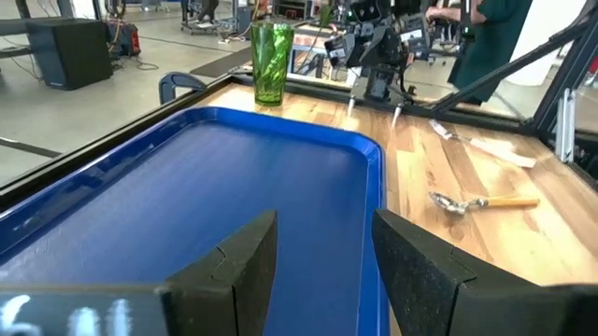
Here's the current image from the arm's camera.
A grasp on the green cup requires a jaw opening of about 73 mm.
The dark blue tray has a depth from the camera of 326 mm.
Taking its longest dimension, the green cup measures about 165 mm.
